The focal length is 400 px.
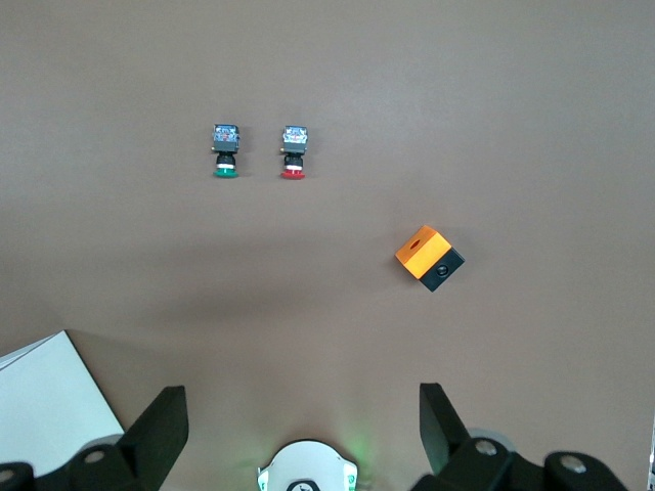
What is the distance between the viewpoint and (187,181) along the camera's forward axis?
2.098ft

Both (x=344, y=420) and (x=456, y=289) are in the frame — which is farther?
(x=344, y=420)

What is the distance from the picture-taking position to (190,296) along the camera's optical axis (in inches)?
26.76

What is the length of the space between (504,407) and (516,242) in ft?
1.044

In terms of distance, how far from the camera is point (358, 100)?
2.034 feet

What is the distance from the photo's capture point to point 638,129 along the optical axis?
639 mm

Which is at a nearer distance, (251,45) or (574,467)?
(574,467)

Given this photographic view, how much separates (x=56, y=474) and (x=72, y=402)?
0.654m

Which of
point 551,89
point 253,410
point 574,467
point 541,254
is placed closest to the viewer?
point 574,467

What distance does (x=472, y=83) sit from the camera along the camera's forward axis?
2.029 feet

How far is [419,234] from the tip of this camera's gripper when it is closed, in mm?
518

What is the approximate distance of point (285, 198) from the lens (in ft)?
2.132

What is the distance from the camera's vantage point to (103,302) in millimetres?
677

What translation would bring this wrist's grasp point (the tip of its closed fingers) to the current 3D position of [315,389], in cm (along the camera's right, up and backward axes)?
(-1.5, -20.1, -56.0)

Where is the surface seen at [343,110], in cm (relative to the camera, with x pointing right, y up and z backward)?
(2.1, 21.4, -62.3)

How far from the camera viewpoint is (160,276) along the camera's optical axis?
2.202 ft

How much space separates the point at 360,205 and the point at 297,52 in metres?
0.255

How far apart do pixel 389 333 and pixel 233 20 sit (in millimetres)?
566

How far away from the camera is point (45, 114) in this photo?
61.1 centimetres

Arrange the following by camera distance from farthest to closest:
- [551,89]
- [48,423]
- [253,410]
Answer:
[253,410]
[551,89]
[48,423]

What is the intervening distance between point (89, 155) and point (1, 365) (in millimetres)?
341

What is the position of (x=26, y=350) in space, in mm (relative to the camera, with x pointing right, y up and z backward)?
(-501, -171, -647)

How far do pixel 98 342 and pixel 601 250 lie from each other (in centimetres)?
89.3

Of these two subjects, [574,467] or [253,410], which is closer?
[574,467]

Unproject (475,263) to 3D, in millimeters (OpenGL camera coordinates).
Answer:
(250, -28, -681)

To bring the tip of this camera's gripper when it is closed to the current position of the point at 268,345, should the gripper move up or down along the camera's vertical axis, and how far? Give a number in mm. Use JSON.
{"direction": "down", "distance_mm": 115}

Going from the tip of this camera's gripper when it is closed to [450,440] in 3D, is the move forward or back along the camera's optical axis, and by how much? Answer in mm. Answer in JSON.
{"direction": "back", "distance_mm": 50}
